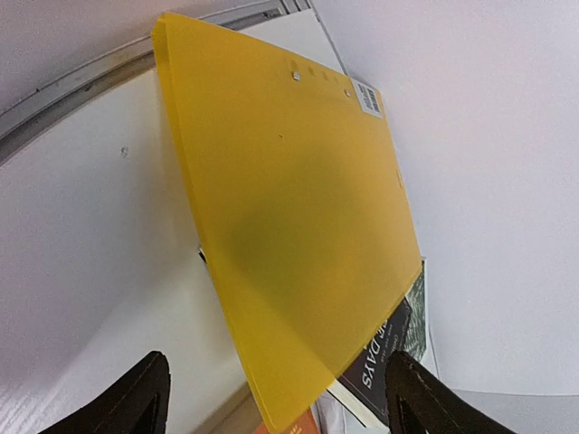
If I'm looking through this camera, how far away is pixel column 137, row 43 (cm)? About 14.9 centimeters
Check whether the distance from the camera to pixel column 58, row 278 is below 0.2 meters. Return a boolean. True
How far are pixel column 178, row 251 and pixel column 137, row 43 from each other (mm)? About 124 millimeters
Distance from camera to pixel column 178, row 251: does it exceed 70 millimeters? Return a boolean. True
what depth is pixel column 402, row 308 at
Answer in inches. About 11.7 inches
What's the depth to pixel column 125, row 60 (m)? About 0.143 meters
